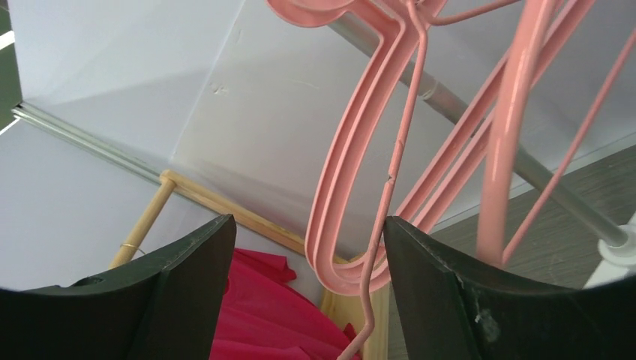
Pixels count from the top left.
**What is the depth value of the rod at x=438, y=97? Spell it out.**
Three hundred two millimetres.

**Would a move to the left bring the gripper in line with the rod at x=438, y=97?**
No.

